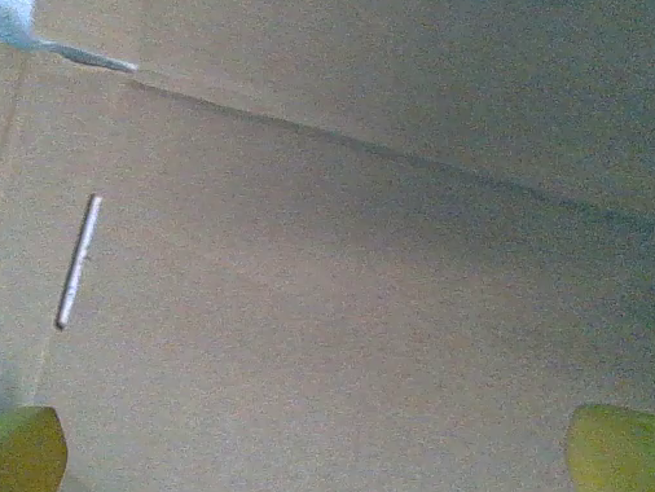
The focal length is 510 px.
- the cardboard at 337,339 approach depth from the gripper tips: 5.8 centimetres.
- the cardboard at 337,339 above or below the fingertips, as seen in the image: Above.
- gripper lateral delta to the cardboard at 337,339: Right: 0.8 centimetres.
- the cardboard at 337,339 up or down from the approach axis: Down.
